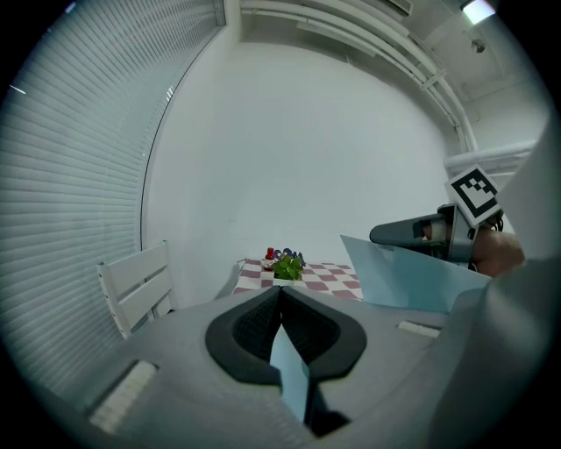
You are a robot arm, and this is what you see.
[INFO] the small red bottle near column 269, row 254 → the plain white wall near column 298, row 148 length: 0.604 meters
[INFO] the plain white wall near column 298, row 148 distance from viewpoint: 0.696 meters
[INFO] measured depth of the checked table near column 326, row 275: 0.586 meters
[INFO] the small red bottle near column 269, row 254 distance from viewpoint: 0.590 meters
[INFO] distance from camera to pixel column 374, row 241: 0.171 meters
